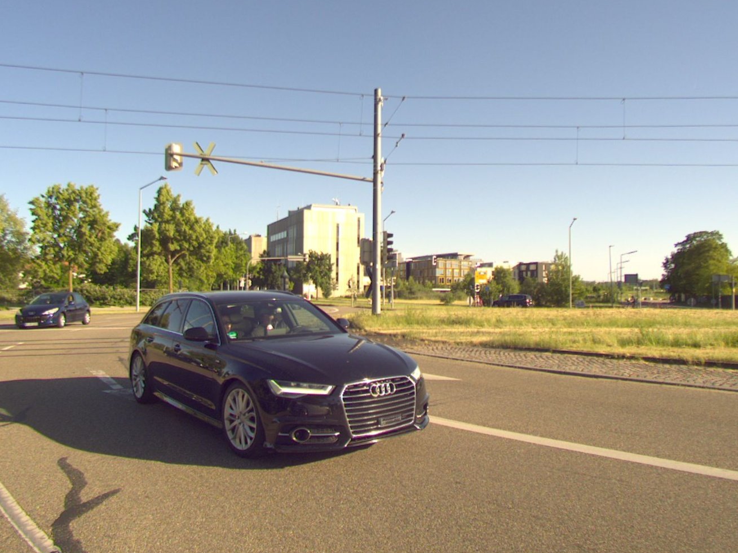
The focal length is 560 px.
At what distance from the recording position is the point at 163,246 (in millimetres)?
48180

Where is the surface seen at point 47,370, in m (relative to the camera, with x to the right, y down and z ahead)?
(-5.92, 1.69, 10.02)

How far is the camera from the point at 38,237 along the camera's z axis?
36.1 metres

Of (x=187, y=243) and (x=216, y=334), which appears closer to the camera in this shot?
(x=216, y=334)

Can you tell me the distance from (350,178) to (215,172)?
4888mm

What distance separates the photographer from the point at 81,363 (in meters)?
11.0

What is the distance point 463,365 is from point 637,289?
6815 cm

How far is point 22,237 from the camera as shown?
42.1 m

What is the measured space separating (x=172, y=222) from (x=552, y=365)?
41482 millimetres

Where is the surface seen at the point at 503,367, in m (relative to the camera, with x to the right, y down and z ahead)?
(2.39, 1.59, 10.29)

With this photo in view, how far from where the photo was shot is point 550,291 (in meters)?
76.6

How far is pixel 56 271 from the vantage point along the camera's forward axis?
3706cm

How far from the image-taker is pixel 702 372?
916 centimetres

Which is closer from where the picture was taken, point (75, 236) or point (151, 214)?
point (75, 236)

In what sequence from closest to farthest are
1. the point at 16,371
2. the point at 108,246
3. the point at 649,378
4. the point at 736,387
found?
the point at 736,387 < the point at 649,378 < the point at 16,371 < the point at 108,246

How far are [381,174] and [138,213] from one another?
94.4 ft

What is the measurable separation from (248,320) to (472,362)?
5.29 meters

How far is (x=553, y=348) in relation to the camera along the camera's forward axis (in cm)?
1212

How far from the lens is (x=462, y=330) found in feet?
60.9

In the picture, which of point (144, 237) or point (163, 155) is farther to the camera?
point (144, 237)

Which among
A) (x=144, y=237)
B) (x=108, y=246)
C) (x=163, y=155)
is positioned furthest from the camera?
(x=144, y=237)

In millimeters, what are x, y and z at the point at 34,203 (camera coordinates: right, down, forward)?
(-23269, -4981, 37628)

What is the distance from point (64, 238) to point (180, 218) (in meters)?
9.43
